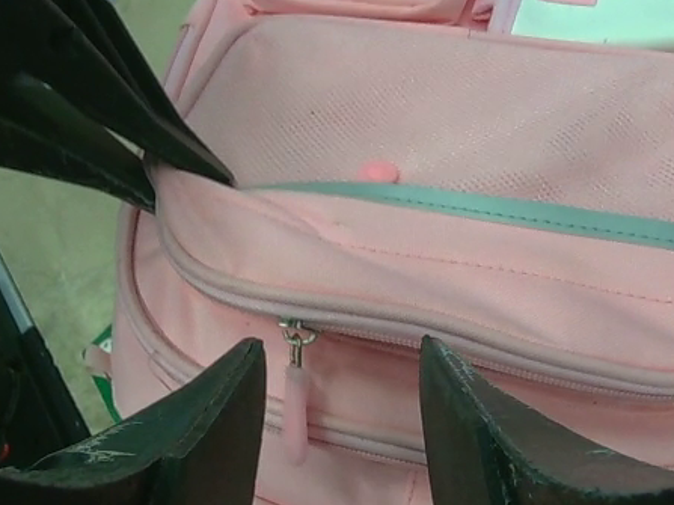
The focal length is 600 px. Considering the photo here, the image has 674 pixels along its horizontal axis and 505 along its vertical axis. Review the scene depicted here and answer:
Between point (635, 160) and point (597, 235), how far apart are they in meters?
0.038

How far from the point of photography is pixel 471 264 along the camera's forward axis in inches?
7.51

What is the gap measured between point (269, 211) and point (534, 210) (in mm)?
91

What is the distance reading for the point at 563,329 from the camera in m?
0.177

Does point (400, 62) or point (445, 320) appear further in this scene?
point (400, 62)

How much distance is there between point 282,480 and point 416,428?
51 millimetres

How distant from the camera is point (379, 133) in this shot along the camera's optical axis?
0.232 m

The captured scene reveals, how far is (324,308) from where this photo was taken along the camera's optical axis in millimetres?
174

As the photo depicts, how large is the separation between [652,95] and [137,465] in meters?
0.231

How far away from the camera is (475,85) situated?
0.783ft

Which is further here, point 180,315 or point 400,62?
point 400,62

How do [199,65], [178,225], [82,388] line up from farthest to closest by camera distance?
[82,388] → [199,65] → [178,225]

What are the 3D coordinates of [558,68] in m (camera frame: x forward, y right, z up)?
(0.239, 0.089, 0.074)

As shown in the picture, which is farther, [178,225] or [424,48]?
[424,48]

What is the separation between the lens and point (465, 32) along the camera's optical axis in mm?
257

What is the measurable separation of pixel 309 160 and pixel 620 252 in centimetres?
11.4

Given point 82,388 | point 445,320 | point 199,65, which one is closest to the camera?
point 445,320

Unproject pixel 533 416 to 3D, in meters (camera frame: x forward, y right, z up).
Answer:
(0.091, 0.031, -0.026)

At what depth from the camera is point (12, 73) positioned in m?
0.173

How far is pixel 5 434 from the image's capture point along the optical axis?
380mm

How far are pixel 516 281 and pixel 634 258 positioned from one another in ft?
0.138

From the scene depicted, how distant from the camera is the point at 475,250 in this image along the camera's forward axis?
0.194 meters

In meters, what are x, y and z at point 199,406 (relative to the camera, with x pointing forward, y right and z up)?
(0.096, -0.022, -0.025)
